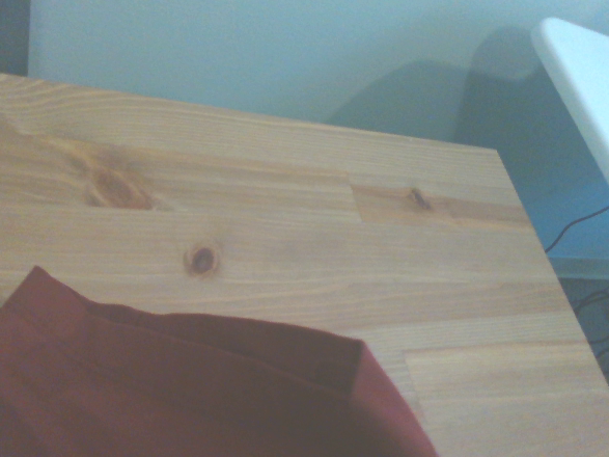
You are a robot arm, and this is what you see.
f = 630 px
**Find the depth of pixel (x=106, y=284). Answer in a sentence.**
Pixel (x=106, y=284) sits about 0.322 meters away.

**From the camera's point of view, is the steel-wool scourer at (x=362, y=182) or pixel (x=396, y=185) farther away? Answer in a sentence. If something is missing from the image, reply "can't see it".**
can't see it

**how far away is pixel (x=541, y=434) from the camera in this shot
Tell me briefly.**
About 0.415 meters from the camera.

